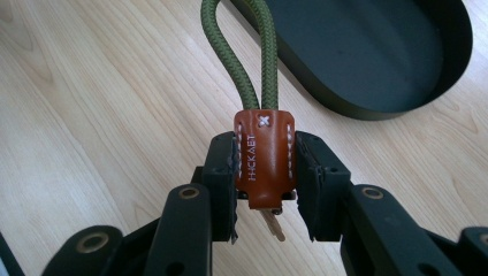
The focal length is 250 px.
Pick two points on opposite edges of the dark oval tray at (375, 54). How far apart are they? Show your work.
Real size ≈ 15.8 cm
Edge pixels: (282, 59), (467, 59)
Apparent size = 467 - 282 = 185 px
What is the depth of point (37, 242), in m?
0.206
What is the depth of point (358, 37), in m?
0.243
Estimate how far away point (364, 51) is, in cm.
24.0
